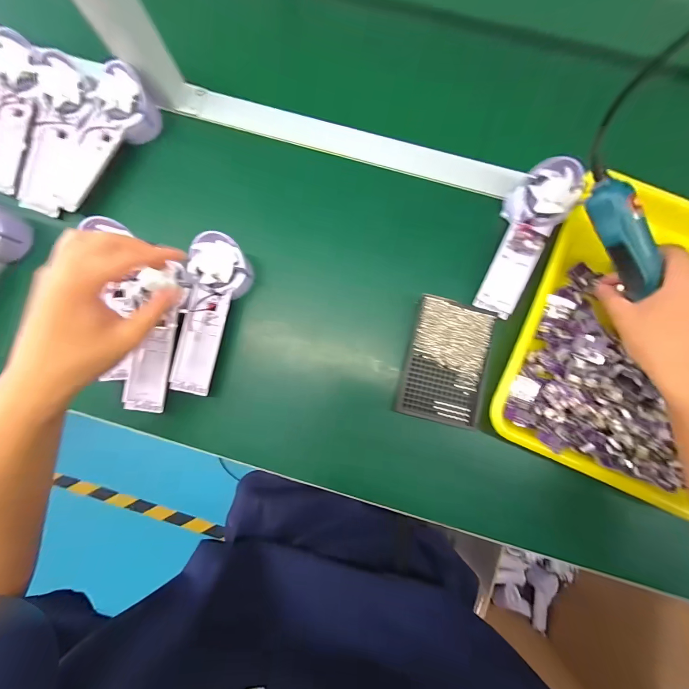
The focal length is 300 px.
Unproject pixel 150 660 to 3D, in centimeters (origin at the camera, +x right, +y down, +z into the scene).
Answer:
(-14.9, 24.2, 23.3)

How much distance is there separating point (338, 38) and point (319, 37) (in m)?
0.052

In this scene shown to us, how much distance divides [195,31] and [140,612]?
1.171 metres

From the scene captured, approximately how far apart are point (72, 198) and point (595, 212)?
1.882 feet

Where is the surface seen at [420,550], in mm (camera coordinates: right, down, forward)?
(102, 276, 407)

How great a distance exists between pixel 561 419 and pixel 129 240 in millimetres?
451

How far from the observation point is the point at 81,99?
0.357 meters

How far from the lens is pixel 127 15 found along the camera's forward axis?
31.1 centimetres

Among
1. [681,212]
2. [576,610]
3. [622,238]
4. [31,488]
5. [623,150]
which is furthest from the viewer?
[576,610]

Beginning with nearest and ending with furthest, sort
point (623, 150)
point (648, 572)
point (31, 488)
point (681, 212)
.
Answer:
1. point (31, 488)
2. point (648, 572)
3. point (681, 212)
4. point (623, 150)

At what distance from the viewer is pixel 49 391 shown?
228 mm

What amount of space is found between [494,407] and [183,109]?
1.748 feet

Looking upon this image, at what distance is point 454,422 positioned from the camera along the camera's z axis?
0.340 m

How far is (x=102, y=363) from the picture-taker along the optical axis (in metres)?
0.246

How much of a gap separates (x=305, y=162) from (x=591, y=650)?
4.437 feet

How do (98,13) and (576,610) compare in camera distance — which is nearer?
(98,13)

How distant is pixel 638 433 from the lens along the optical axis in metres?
0.322

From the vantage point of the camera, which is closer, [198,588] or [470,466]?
[198,588]

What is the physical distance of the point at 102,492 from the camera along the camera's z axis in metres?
1.053

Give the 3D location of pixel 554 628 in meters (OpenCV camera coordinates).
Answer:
(0.628, 0.850, 0.908)

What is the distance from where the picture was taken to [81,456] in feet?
3.398

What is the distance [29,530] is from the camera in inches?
10.42

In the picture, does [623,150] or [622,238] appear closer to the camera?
[622,238]
